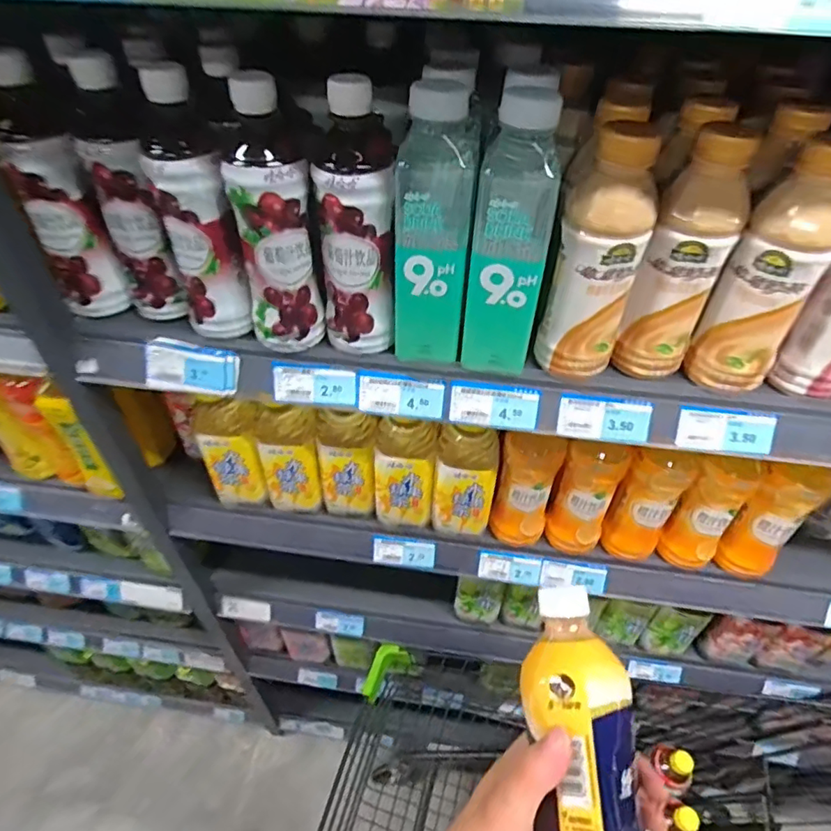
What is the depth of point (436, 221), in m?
0.406
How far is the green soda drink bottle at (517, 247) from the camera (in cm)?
42.6
